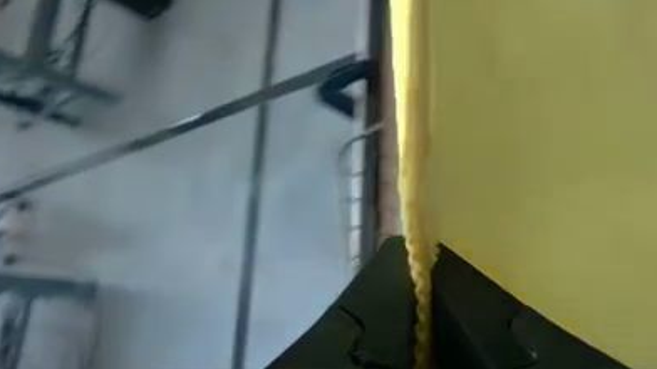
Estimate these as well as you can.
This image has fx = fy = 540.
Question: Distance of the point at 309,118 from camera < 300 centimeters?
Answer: Yes.

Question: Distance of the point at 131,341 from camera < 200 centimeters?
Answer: No.

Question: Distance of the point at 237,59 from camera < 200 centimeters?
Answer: No.

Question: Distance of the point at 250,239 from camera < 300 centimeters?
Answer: Yes.

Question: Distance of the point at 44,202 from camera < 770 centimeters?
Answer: Yes.

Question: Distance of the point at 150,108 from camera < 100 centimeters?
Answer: No.

